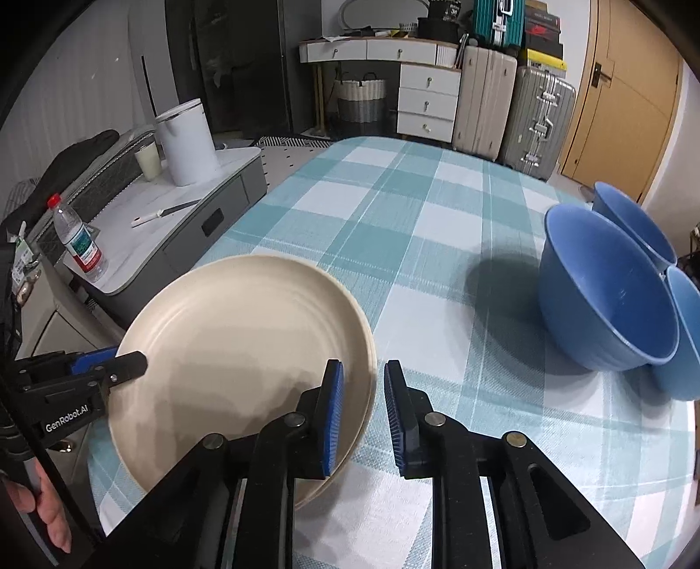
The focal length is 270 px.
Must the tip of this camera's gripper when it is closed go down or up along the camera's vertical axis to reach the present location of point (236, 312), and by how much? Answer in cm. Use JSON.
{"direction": "up", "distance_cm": 3.0}

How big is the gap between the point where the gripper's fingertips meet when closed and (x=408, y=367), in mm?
68

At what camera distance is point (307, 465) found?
0.066 m

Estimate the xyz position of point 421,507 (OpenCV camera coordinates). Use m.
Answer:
(0.037, 0.127, 0.129)

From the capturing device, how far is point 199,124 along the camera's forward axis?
18.47 inches

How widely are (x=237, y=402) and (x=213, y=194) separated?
568 millimetres

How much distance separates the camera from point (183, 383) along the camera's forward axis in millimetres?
158

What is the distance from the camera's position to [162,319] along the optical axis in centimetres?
17.8

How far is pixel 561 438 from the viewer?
146mm

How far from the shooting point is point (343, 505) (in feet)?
0.429

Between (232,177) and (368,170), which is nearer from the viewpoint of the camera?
(368,170)

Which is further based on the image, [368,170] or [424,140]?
[424,140]

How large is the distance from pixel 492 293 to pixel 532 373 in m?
0.084

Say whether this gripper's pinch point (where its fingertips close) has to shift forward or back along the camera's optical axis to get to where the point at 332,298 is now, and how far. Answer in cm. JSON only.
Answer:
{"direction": "forward", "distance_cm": 5.1}

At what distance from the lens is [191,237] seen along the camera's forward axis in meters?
0.509

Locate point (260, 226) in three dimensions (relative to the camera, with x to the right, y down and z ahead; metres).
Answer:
(-0.116, -0.088, 0.285)

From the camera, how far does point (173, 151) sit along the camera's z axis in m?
0.474

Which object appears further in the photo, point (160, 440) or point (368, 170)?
point (368, 170)

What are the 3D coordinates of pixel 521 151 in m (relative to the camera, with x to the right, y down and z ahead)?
(0.918, -0.878, 1.163)

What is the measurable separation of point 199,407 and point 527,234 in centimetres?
38.1

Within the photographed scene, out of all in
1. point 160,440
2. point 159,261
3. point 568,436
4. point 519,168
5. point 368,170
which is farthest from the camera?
point 519,168

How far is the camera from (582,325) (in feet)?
0.431

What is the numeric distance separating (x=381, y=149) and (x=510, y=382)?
1.368 ft

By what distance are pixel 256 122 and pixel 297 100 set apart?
0.384 meters

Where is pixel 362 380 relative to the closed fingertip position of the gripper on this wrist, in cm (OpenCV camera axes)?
(-0.1, 0.5, 1.2)

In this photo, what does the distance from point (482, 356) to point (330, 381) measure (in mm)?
139

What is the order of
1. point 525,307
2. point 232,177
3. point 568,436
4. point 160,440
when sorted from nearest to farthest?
point 160,440, point 568,436, point 525,307, point 232,177
